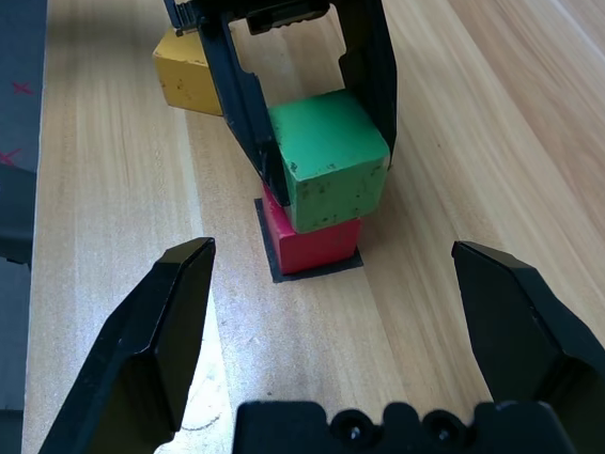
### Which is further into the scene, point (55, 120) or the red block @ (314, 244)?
point (55, 120)

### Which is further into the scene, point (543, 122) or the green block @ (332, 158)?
point (543, 122)

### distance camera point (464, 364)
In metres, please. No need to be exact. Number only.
0.20

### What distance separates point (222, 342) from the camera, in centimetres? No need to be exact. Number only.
21

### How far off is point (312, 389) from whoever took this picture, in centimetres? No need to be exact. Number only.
20

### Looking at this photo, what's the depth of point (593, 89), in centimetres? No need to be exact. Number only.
31

